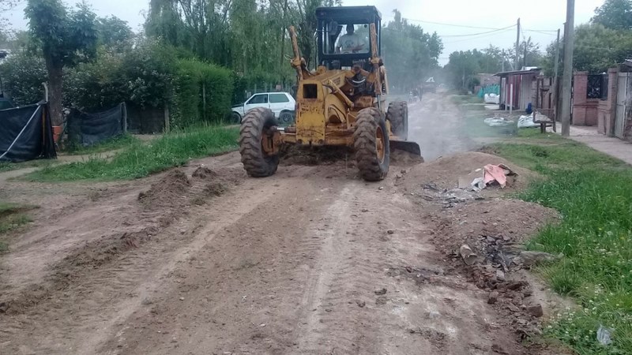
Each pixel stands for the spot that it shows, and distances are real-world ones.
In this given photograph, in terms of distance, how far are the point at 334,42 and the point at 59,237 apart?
7851mm

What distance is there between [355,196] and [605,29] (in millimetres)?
35978

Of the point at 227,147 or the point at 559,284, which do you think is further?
the point at 227,147

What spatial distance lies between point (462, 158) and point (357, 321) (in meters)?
7.85

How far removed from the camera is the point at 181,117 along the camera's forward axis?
85.1 feet

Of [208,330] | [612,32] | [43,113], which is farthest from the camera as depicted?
[612,32]

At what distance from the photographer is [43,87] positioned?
2314 centimetres

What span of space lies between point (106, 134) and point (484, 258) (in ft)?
53.6

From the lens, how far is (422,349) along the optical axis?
493 centimetres

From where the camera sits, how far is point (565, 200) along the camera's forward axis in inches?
351

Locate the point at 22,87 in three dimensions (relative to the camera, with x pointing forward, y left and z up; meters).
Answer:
(23.38, 10.86, 3.32)

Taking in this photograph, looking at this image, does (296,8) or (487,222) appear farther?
(296,8)

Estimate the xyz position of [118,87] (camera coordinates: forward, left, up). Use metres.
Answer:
(23.97, 7.51, 3.43)

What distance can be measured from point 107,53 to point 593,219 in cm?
2118

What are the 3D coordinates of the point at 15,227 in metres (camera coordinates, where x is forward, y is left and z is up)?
(9.26, 4.41, -0.74)

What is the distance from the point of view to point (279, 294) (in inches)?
237

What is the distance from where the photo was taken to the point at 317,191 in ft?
36.3

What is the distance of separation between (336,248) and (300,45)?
2353cm

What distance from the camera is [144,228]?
8375mm

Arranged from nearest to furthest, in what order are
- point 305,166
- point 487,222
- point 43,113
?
1. point 487,222
2. point 305,166
3. point 43,113

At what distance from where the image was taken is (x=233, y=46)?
3169 cm

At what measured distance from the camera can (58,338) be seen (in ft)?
17.1

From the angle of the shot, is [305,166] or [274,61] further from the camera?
[274,61]
